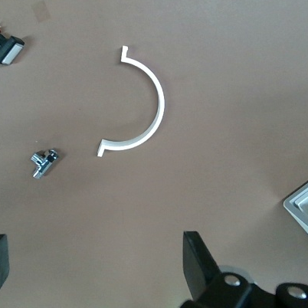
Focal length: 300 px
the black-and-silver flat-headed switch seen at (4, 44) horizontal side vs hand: left
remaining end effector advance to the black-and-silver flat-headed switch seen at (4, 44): 325 mm
